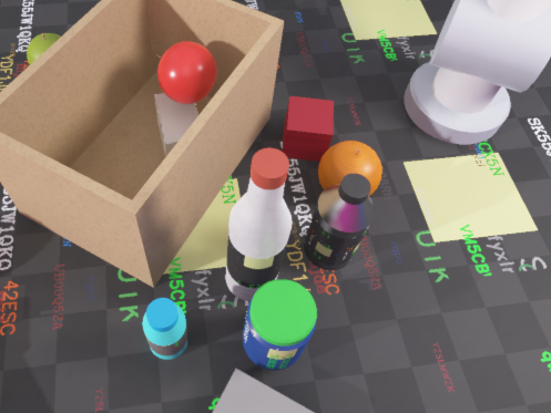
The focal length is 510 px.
| the point at (100, 409) depth value (mm) | 510 |
| camera-to-jar at (278, 323) distance (mm) | 475 |
| the point at (357, 271) camera range (mm) | 625 |
| the point at (499, 312) depth value (mm) | 619 |
| distance from camera to the point at (414, 53) (mm) | 837 |
